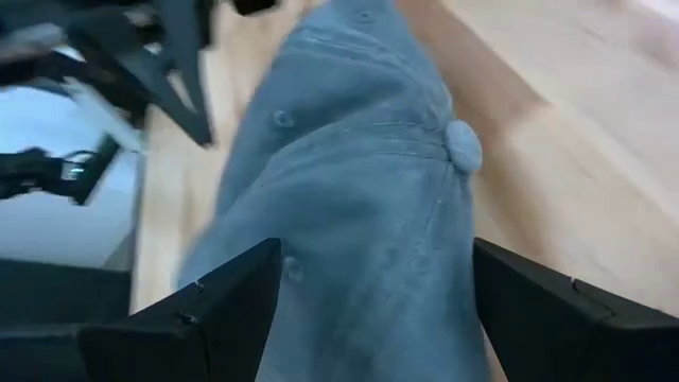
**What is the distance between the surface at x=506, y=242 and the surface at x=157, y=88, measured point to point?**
18.7 centimeters.

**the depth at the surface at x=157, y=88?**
18.3 centimeters.

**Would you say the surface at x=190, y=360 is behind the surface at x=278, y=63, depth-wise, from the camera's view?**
Nope.

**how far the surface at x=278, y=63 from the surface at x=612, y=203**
13.4 centimeters.

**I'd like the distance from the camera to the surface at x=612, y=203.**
11.6 centimeters.

